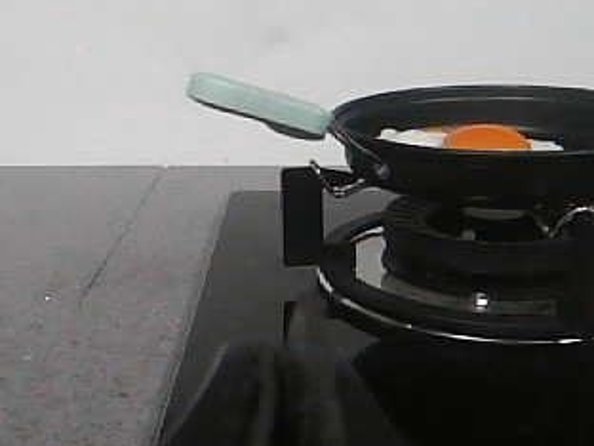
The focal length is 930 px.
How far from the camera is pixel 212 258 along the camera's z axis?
1.698 feet

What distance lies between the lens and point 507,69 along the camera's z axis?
28.37 inches

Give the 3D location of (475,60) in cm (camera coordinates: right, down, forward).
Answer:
(13.7, -12.6, 71.8)

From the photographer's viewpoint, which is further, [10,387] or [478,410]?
[10,387]

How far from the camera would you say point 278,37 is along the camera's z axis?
2.338ft

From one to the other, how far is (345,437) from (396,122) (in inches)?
16.92

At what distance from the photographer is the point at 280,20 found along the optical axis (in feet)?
2.324

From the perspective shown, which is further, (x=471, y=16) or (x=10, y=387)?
(x=471, y=16)

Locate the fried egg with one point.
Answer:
(478, 138)

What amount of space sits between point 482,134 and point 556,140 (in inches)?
3.13

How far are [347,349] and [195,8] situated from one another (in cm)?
38.6

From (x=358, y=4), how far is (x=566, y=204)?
35.0 cm

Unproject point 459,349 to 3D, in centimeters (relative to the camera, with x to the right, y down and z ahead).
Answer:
(6.9, 5.3, 39.6)

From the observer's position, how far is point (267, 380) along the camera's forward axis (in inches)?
4.43

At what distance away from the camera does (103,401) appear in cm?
36.5

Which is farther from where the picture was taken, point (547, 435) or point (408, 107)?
point (408, 107)

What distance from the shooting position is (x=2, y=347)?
0.414 m

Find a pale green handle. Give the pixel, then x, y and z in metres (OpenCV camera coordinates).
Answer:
(256,103), at (-0.016, -0.048, 0.373)

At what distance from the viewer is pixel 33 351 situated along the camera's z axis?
411 millimetres
